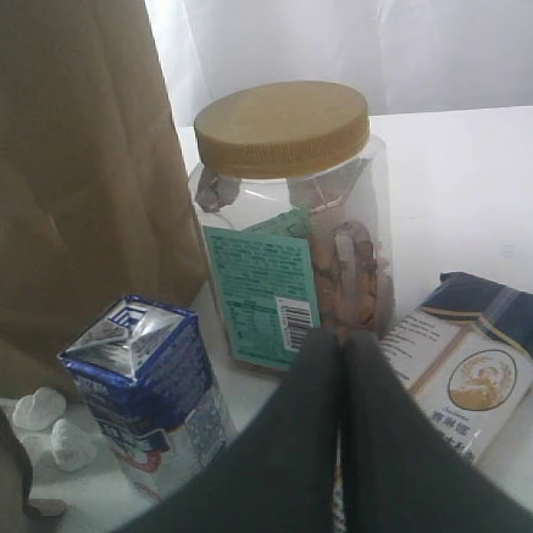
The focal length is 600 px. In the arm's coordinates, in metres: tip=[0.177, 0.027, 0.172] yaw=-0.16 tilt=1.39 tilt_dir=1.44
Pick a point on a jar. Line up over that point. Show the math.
Jar: at (289, 217)
Spot straight below the gripper: below the image
Offset right in the image ≈ -0.038 m
Offset up in the image ≈ 0.188 m
Image right, in the arm's axes = (cos(yaw), sin(yaw)) = (cos(-0.16), sin(-0.16)) = (0.987, -0.159)
Image up, in the arm's axes = (-sin(yaw), cos(yaw)) = (0.159, 0.987)
Move = offset right * image right + offset up * image up = -0.038 * (0.987, -0.159) + 0.188 * (0.159, 0.987) = (-0.008, 0.192) m
Target = tip + move = (0.177, 0.027) + (-0.008, 0.192) = (0.169, 0.219) m
Distance to move = sqrt((-0.008)^2 + 0.192^2) = 0.192 m
Already lined up (within 0.02 m)? 0.192 >= 0.02, so no
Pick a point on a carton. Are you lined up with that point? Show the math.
Carton: at (142, 387)
Spot straight below the gripper: below the image
Offset right in the image ≈ -0.098 m
Offset up in the image ≈ 0.095 m
Image right, in the arm's axes = (cos(yaw), sin(yaw)) = (cos(-0.16), sin(-0.16)) = (0.987, -0.159)
Image up, in the arm's axes = (-sin(yaw), cos(yaw)) = (0.159, 0.987)
Move = offset right * image right + offset up * image up = -0.098 * (0.987, -0.159) + 0.095 * (0.159, 0.987) = (-0.082, 0.109) m
Target = tip + move = (0.177, 0.027) + (-0.082, 0.109) = (0.095, 0.136) m
Distance to move = sqrt((-0.082)^2 + 0.109^2) = 0.136 m
Lined up (within 0.02 m)? 0.136 >= 0.02, so no
